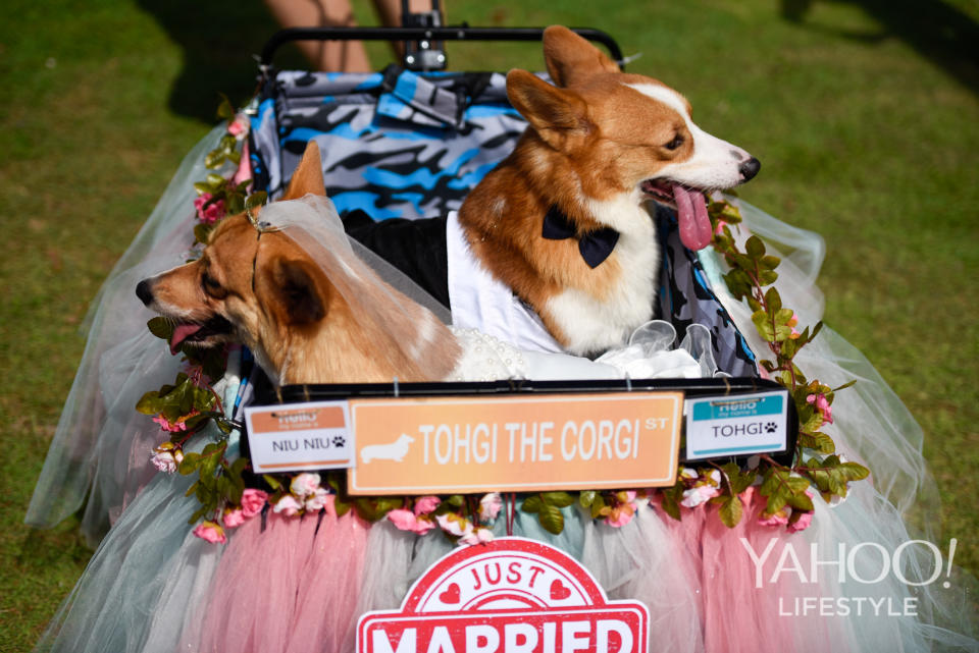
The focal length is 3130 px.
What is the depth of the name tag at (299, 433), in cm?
246.0
